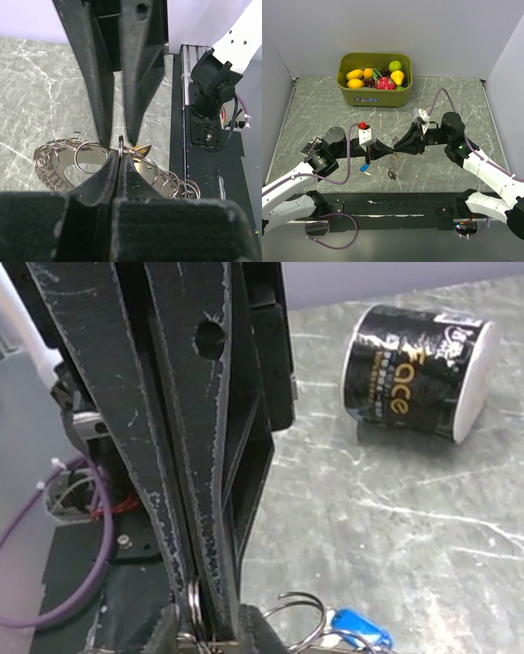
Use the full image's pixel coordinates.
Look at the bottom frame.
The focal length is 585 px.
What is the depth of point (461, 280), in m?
0.683
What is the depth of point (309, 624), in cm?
44.5
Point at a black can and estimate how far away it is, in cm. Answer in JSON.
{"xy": [416, 358], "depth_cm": 46.3}
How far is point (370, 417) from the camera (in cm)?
51.0
